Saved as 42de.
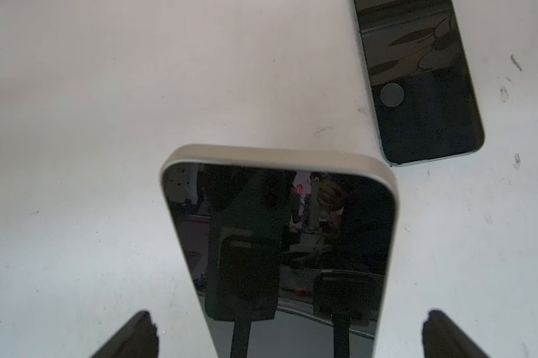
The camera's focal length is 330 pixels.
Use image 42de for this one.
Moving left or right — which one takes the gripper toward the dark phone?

right

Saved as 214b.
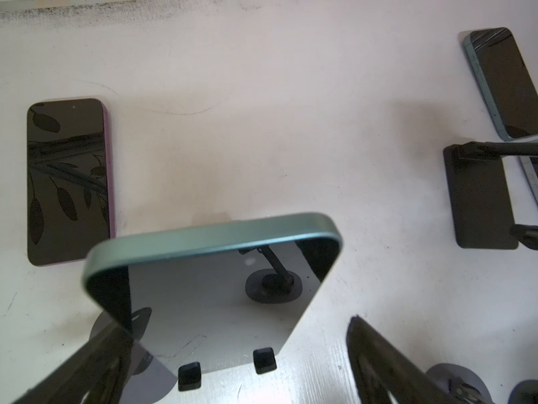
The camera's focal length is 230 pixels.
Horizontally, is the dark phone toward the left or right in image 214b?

left

